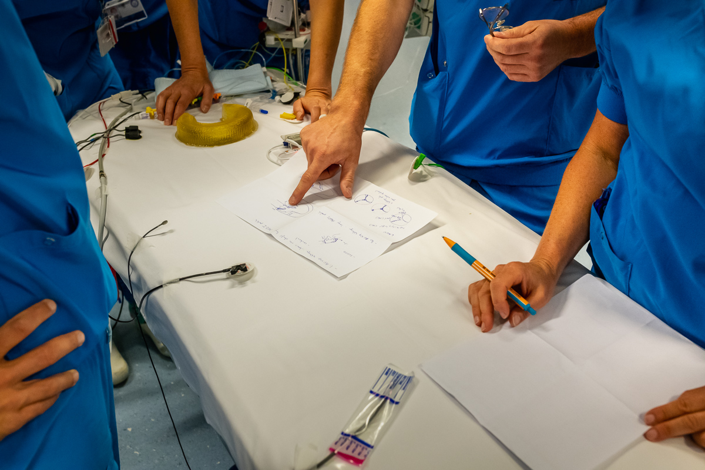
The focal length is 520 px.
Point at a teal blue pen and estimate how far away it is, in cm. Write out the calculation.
Pixel: (487, 274)
Edge pixels: (443, 237), (535, 314)
Span in pixels = √((535 − 443)² + (314 − 237)²) = 120 px
Real span ≈ 14.0 cm
Distance from the camera = focal length × real span ÷ span in pixels = 520 × 14.0 ÷ 120 = 60.7 cm
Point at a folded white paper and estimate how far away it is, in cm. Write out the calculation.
Pixel: (328, 217)
Edge pixels: (222, 198), (420, 228)
Span in pixels = √((420 − 222)² + (228 − 198)²) = 200 px
Real span ≈ 27.5 cm
Distance from the camera = focal length × real span ÷ span in pixels = 520 × 27.5 ÷ 200 = 71.5 cm
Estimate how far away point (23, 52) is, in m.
0.456
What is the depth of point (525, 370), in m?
0.527
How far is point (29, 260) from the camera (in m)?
0.482
